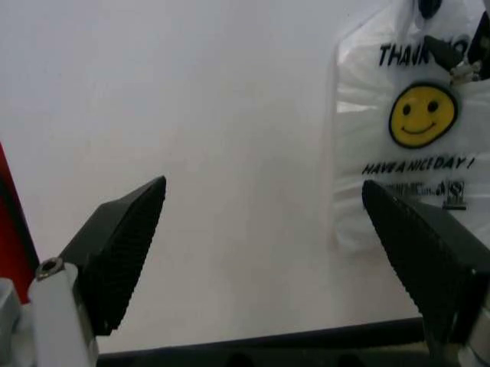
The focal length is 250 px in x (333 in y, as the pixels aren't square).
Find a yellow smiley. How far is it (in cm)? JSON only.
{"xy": [424, 112], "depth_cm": 44.7}
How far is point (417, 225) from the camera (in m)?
0.09
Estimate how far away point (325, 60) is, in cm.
44.3
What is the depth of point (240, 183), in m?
0.50
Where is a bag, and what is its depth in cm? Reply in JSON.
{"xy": [412, 133], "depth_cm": 44.8}
